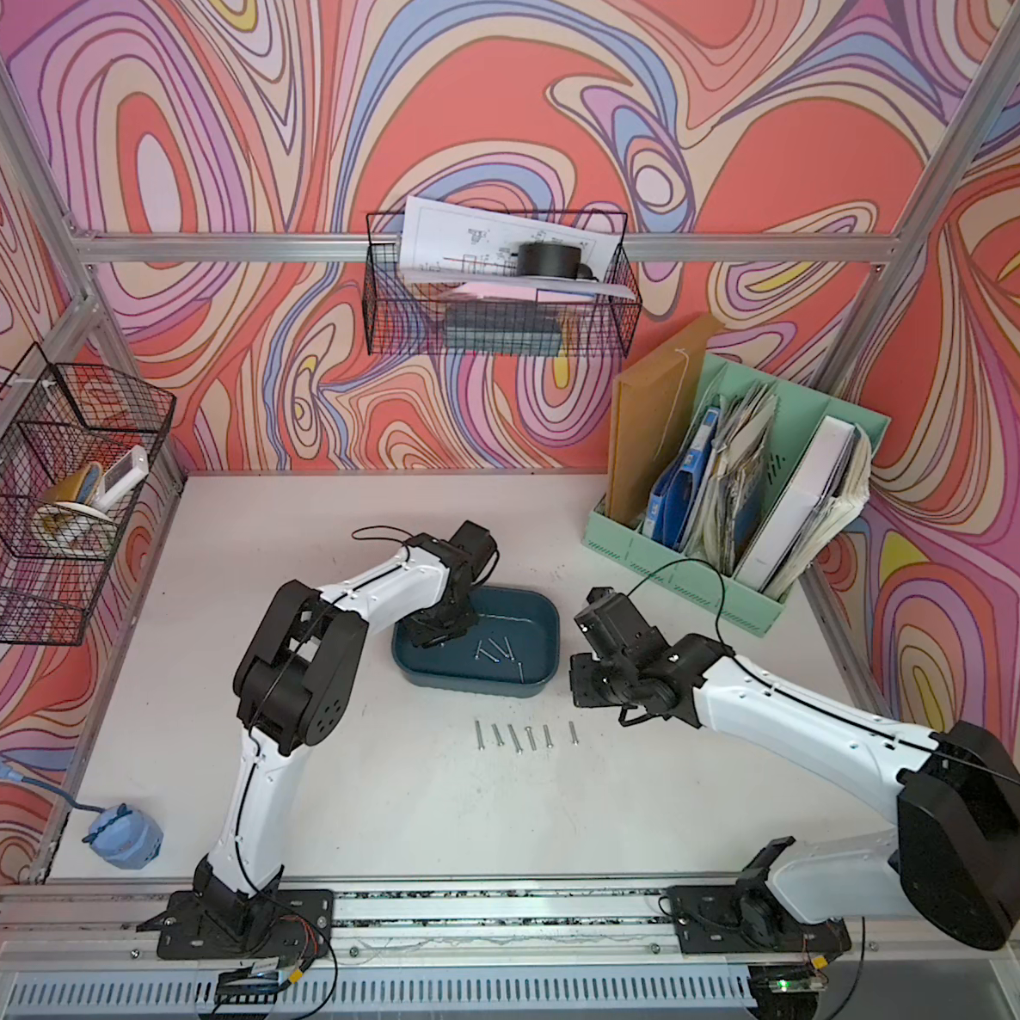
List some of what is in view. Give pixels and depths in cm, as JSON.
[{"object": "blue folder", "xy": [671, 504], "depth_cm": 99.4}, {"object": "green file organizer box", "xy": [735, 488], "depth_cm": 91.0}, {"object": "white binder", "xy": [823, 463], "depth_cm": 87.3}, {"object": "brown cardboard folder", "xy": [649, 402], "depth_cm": 88.6}, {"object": "stack of papers in organizer", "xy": [744, 414], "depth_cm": 95.0}]
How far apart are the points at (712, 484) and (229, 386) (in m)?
0.82
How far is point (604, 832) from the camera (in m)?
0.82
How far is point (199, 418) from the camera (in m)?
1.17
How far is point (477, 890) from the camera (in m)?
0.78
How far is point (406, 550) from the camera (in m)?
0.72
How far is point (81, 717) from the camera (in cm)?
96.2
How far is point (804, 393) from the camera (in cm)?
98.3
